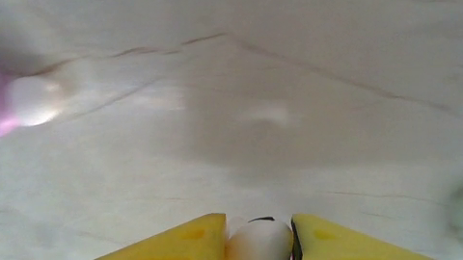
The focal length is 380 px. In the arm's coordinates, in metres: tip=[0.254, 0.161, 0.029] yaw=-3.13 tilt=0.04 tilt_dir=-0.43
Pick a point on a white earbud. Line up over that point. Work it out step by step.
White earbud: at (258, 251)
Spot straight below the gripper: (259, 234)
Error right in the picture ~ 0.000 m
Error up in the picture ~ 0.002 m
Picture right, in the arm's axes = (cos(yaw), sin(yaw)) = (cos(-3.13), sin(-3.13)) = (-1.000, -0.012)
Picture up, in the arm's axes = (-sin(yaw), cos(yaw)) = (0.012, -1.000)
Move = error right * picture right + error up * picture up = 0.000 * (-1.000, -0.012) + 0.002 * (0.012, -1.000) = (0.000, -0.002) m
Target = tip + move = (0.254, 0.161) + (0.000, -0.002) = (0.254, 0.159) m
Distance to move = sqrt(0.000**2 + (-0.002)**2) = 0.002 m
Lined up before the move (within 0.02 m)? 0.002 < 0.02, so yes
